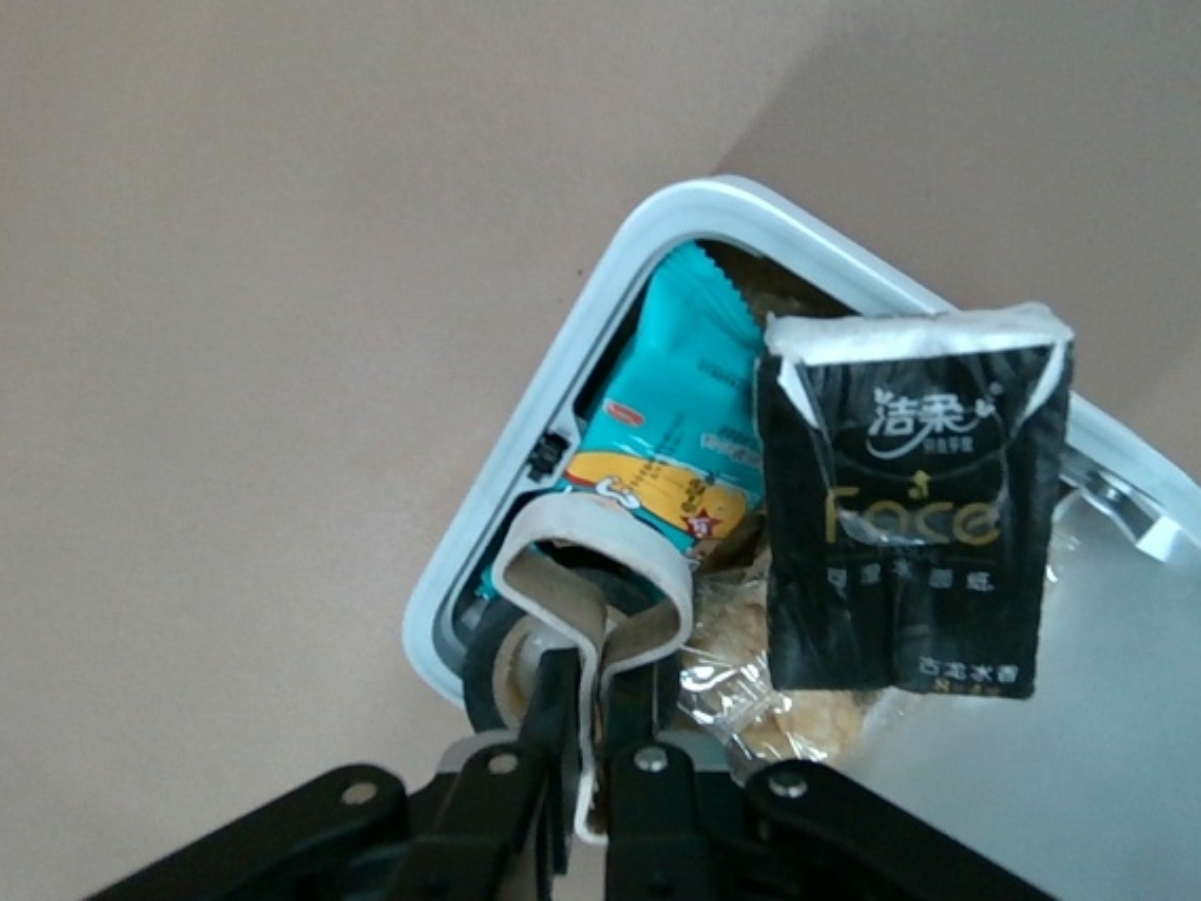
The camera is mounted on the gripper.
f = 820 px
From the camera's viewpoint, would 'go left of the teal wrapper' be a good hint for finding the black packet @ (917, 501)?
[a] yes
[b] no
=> [b]
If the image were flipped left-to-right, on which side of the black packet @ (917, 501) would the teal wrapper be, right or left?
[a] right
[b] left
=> [a]
